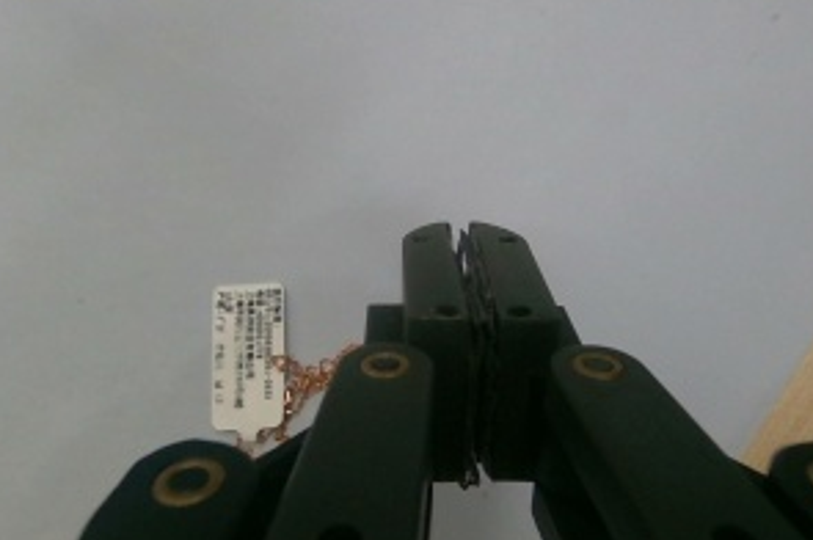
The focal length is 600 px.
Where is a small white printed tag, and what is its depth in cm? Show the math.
Position in the image: (246, 348)
Endpoints: (249, 285), (249, 439)
Size in pixels = 439 - 285 = 154 px
Physical size ≈ 3.3 cm
Distance = focal length × physical size / size in pixels = 600 × 3.3 / 154 = 12.9 cm
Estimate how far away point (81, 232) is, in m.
0.130
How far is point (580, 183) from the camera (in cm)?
13.9
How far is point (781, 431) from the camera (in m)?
0.144
